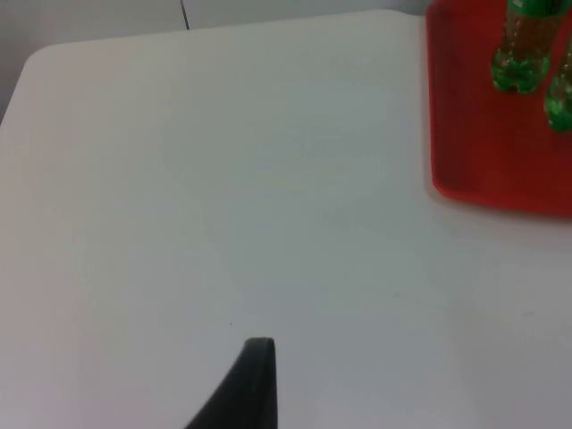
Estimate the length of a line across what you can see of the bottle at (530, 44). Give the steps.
Real span ≈ 4.9 cm
Edges: (502, 37), (550, 50)
Apparent span = √((550 − 502)² + (50 − 37)²) = 50 px
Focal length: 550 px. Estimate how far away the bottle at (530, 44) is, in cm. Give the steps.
Distance from the camera = focal length × real span / apparent span = 550 × 4.9 / 50 = 53.9 cm
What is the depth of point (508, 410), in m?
0.391
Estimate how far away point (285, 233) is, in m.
0.506
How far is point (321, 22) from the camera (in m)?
0.730
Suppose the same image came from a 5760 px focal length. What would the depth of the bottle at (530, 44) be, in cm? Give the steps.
Distance from the camera = focal length × real span / apparent span = 5760 × 4.9 / 50 = 564.5 cm
